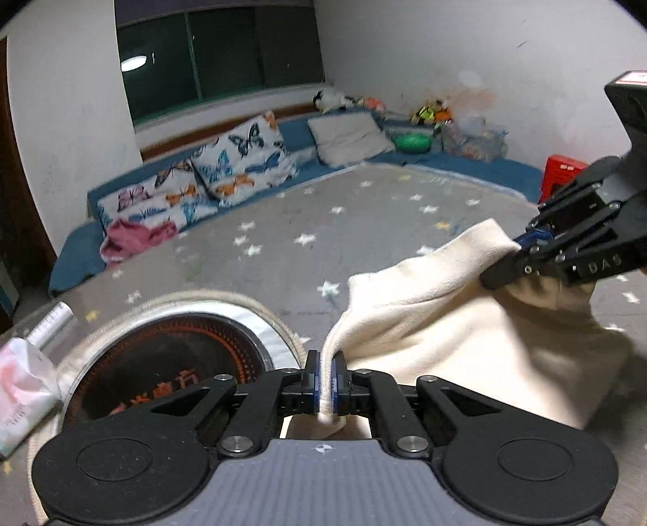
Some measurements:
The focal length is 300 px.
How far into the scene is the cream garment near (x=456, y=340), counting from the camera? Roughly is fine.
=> 0.2 metres
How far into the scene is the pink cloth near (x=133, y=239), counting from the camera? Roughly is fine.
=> 1.1 metres
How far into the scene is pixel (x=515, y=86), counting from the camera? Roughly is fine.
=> 1.4 metres
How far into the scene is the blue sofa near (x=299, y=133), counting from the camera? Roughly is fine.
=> 1.9 metres
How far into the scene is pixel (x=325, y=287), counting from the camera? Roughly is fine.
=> 0.3 metres
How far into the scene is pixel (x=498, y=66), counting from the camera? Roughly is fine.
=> 1.4 metres
